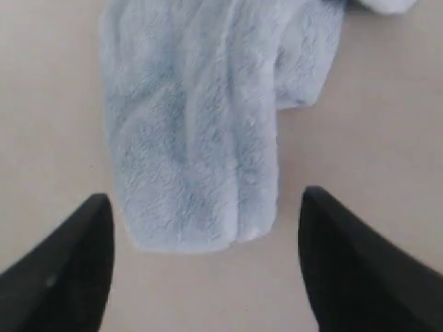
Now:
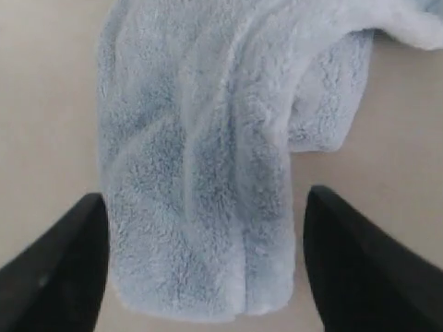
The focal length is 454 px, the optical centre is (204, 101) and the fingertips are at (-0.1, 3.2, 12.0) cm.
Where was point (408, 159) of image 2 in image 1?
[372, 108]
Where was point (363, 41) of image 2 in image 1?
[336, 10]
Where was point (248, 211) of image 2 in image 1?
[241, 146]
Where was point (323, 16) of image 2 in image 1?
out of view
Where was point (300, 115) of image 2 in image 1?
[283, 71]
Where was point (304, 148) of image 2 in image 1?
[285, 103]
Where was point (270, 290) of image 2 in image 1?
[258, 214]
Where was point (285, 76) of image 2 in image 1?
[274, 25]
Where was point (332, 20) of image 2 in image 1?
out of view
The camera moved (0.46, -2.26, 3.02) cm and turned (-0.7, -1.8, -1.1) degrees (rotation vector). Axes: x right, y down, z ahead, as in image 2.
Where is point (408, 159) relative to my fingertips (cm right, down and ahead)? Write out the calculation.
Same point in image 1: (372, 108)
Lens distortion: small
With the camera's turn undone = (372, 108) rotated by (0.7, 1.8, 1.1) degrees = (388, 106)
Disparity in y = 106 - 159 = -53 px
Pixels from centre = 106 - 101 = 5 px
Depth = (focal length * move down - pixels from centre * move ahead) / disparity = (454 * (-2.26) - 5 * 3.02) / (-53) = (-1026.04 - 15.1) / (-53) = -1041.14 / (-53) = 19.6 cm
Right of the camera = (x - centre x) * depth / focal length = (408 - 204) * 19.6 / 454 = 8.8 cm
Down from the camera = (y - centre y) * depth / focal length = (159 - 101) * 19.6 / 454 = 2.5 cm
From the fingertips = (right, down, depth) - fingertips = (8.8, 2.5, 19.6) - (-0.1, 3.2, 12.0) = (8.9, -0.7, 7.6) cm
Between the fingers? no
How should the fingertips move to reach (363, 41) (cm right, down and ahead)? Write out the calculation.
Same point in image 1: (336, 10)
Lens distortion: small
With the camera's turn undone = (336, 10) rotated by (0.7, 1.8, 1.1) degrees = (354, 6)
Disparity in y = 6 - 41 = -35 px
Pixels from centre = 6 - 101 = -95 px
Depth = (focal length * move down - pixels from centre * move ahead) / disparity = (454 * (-2.26) - (-95) * 3.02) / (-35) = (-1026.04 - (-286.9)) / (-35) = -739.14 / (-35) = 21.1 cm
Right of the camera = (x - centre x) * depth / focal length = (363 - 204) * 21.1 / 454 = 7.4 cm
Down from the camera = (y - centre y) * depth / focal length = (41 - 101) * 21.1 / 454 = -2.8 cm
From the fingertips = (right, down, depth) - fingertips = (7.4, -2.8, 21.1) - (-0.1, 3.2, 12.0) = (7.5, -6.0, 9.1) cm
Between the fingers? no
